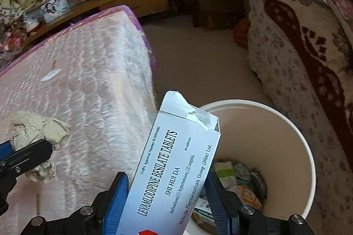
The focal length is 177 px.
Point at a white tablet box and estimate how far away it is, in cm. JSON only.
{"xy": [171, 183], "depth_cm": 10.8}
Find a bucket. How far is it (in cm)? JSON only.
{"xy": [302, 146], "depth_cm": 22.9}
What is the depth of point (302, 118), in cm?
45.6
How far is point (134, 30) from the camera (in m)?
0.529
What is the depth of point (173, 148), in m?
0.111
